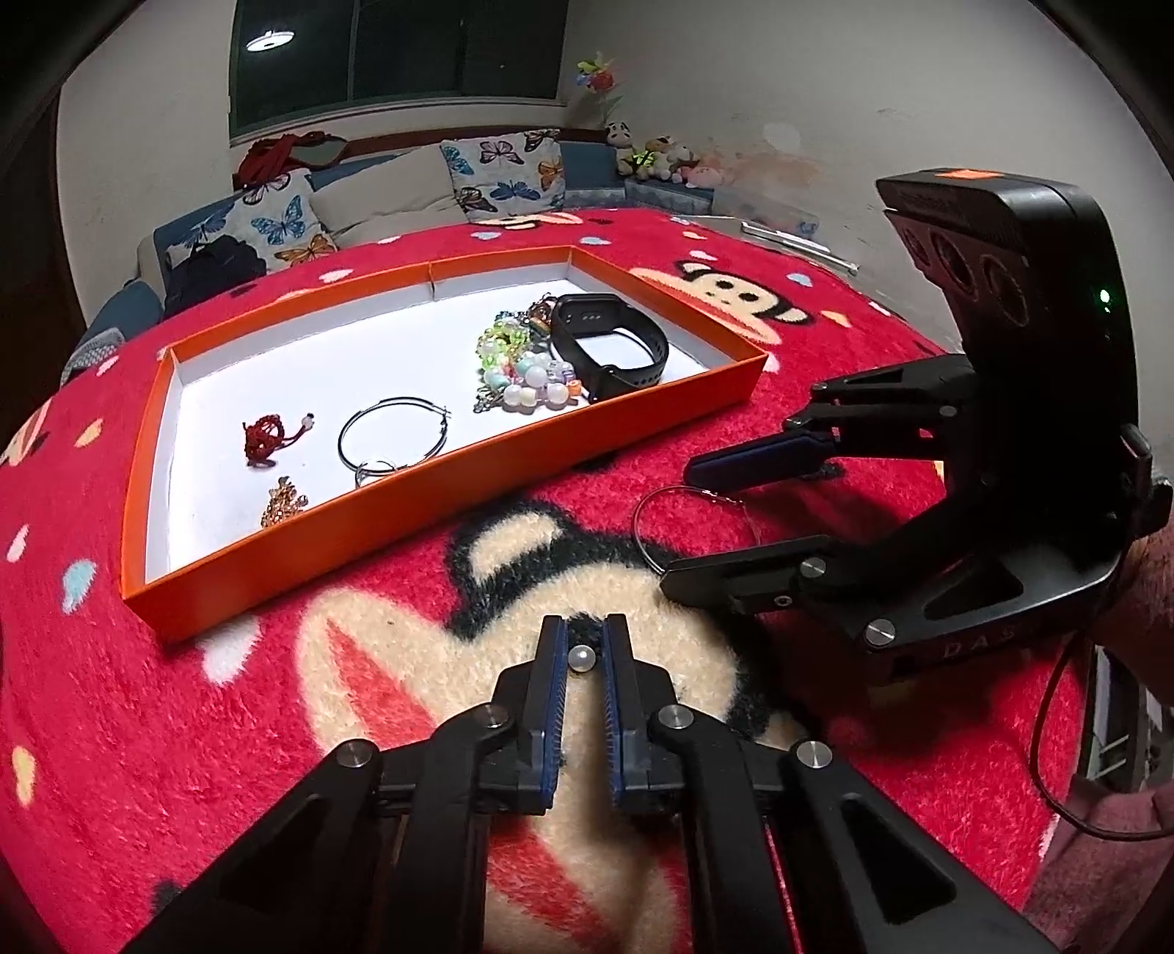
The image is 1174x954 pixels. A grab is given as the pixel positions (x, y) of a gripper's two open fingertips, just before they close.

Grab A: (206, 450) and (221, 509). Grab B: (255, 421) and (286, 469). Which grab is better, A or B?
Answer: B

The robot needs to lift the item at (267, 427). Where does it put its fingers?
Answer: [[254, 419], [286, 473]]

